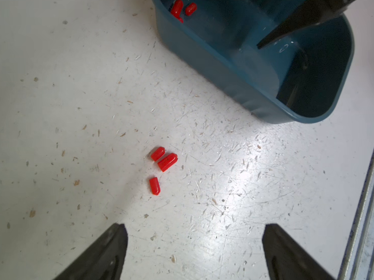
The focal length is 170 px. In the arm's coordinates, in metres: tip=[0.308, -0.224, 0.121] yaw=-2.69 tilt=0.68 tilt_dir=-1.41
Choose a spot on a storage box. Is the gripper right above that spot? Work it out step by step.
Storage box: pixel (216, 60)
Where the gripper would land: (175, 197)
Offset right in the picture ~ 0.034 m
Offset up in the picture ~ 0.135 m
Picture right, in the arm's axes = (cos(yaw), sin(yaw)) = (cos(-2.69), sin(-2.69)) = (-0.900, -0.436)
Picture up, in the arm's axes = (-sin(yaw), cos(yaw)) = (0.436, -0.900)
Move = offset right * picture right + offset up * picture up = 0.034 * (-0.900, -0.436) + 0.135 * (0.436, -0.900) = (0.028, -0.136) m
Goal = tip + move = (0.308, -0.224) + (0.028, -0.136) = (0.336, -0.360) m
Length of the move = sqrt(0.028**2 + (-0.136)**2) = 0.139 m
Lined up (within 0.02 m)? 0.139 >= 0.02, so no
